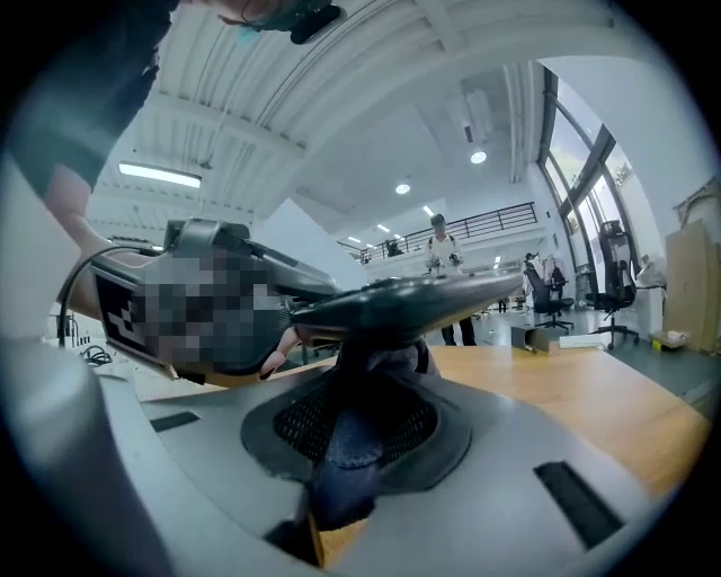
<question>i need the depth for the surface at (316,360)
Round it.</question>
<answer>About 7 feet</answer>
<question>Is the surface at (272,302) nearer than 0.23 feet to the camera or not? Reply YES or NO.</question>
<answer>NO</answer>
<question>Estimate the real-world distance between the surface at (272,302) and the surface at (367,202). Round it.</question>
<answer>About 26 feet</answer>
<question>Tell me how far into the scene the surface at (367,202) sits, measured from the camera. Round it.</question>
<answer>About 23 feet</answer>
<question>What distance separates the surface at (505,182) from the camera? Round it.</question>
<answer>About 14 feet</answer>
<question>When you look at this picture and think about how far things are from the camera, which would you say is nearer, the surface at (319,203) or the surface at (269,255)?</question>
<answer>The surface at (269,255)</answer>
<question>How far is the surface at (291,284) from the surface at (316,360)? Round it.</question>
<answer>About 8 feet</answer>
